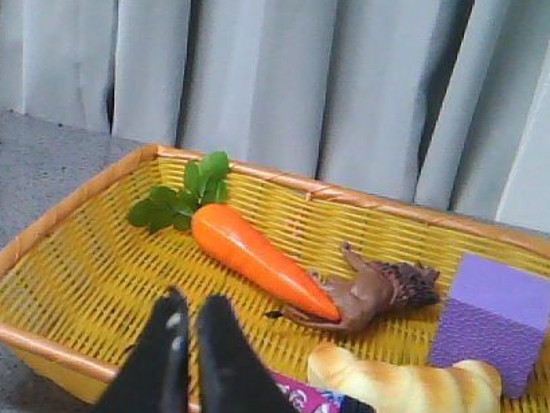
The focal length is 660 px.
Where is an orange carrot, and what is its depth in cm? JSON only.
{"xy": [225, 234], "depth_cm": 51.5}
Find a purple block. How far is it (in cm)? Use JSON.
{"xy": [496, 312], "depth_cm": 40.8}
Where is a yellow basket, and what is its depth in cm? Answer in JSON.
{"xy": [69, 295], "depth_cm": 45.1}
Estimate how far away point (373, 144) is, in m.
0.71
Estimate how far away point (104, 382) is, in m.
0.33
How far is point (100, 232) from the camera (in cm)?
50.2
